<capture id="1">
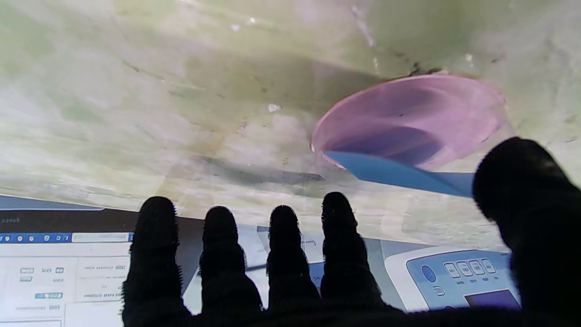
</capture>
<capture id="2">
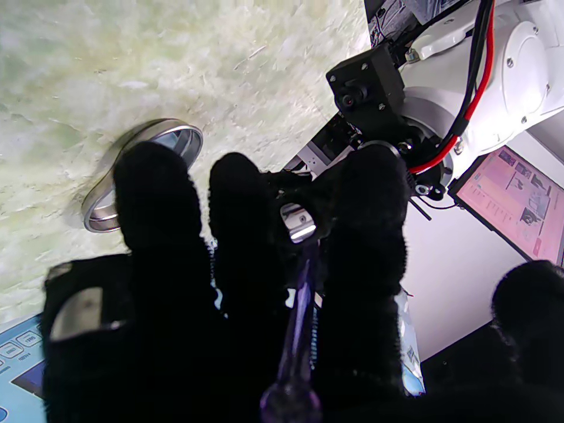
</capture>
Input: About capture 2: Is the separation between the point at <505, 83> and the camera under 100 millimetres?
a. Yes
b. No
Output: b
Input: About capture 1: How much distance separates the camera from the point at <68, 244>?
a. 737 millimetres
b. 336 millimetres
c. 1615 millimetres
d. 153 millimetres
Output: b
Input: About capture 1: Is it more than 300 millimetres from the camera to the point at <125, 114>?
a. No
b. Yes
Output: a
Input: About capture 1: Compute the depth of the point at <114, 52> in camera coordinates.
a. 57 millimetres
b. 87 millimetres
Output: b
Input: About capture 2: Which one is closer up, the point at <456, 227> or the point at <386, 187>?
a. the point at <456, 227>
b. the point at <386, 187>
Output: b
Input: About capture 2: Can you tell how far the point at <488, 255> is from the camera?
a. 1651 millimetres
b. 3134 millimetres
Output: b
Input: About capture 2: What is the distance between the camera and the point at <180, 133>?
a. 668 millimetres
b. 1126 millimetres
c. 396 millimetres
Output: c
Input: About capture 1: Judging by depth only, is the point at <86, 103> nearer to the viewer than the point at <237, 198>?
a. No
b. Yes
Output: b
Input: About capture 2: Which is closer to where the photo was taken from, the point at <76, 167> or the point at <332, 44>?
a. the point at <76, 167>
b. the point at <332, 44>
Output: a
